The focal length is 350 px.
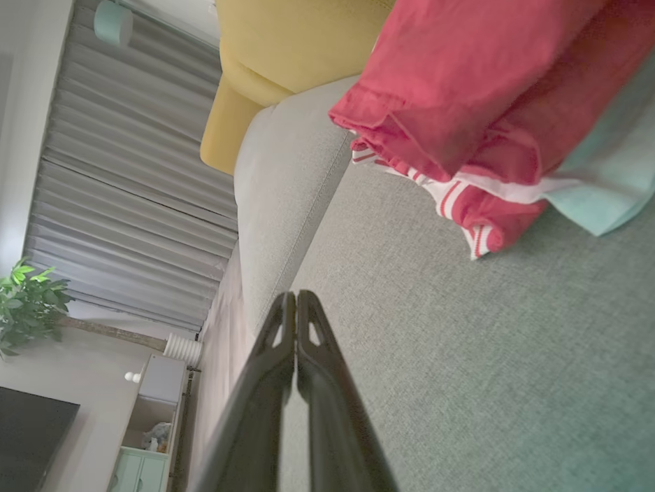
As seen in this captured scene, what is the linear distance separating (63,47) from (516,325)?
13.199 feet

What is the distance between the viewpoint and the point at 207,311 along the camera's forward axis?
3922 mm

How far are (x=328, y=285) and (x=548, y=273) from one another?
18.4cm

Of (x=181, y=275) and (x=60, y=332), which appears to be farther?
(x=181, y=275)

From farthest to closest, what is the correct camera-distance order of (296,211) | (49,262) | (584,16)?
(49,262) → (296,211) → (584,16)

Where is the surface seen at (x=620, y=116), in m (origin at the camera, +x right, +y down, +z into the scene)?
(0.105, -0.046, 0.134)

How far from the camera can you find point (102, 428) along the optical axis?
236.0cm

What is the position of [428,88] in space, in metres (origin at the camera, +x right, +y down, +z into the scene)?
(0.035, -0.055, 0.130)

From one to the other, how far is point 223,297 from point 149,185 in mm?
1362

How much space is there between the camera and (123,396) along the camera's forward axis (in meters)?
2.691

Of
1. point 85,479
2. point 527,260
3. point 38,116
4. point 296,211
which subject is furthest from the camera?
point 38,116

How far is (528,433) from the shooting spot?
0.126 meters

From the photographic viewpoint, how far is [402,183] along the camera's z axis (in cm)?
26.1

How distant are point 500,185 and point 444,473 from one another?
0.421 ft

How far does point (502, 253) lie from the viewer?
0.536ft

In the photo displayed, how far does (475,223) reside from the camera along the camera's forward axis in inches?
6.26

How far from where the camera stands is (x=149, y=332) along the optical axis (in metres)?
3.513

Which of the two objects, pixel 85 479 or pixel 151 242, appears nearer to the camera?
pixel 85 479

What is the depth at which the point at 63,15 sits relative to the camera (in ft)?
9.117

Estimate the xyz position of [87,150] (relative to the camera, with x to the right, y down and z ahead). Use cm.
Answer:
(-230.0, -92.7, 314.6)

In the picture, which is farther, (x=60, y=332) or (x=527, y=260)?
(x=60, y=332)

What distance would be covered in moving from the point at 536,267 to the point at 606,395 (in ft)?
0.174

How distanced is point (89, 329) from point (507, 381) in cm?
371.9
